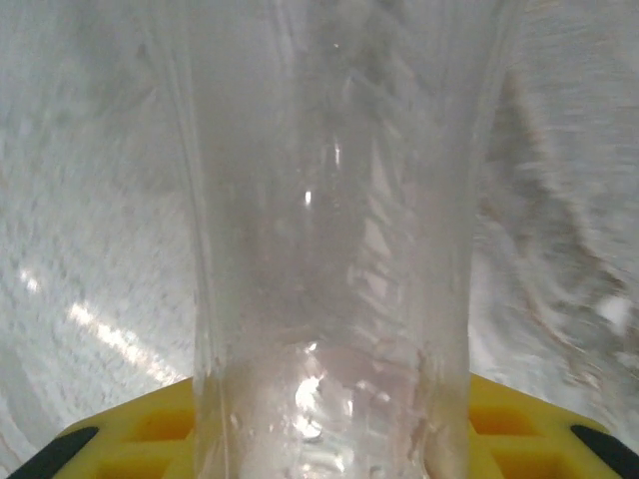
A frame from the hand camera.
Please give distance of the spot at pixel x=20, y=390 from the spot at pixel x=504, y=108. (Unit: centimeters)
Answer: Approximately 21.9 cm
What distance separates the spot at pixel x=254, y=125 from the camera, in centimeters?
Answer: Approximately 14.5 cm
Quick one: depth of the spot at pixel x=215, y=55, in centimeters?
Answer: Approximately 14.0 cm
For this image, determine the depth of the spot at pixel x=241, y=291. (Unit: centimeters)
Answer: Approximately 15.1 cm
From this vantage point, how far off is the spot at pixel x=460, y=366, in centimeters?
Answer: Approximately 17.9 cm
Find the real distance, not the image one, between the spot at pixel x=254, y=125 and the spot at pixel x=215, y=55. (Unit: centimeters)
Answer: Approximately 2.8 cm
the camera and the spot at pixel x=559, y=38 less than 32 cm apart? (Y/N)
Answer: Y
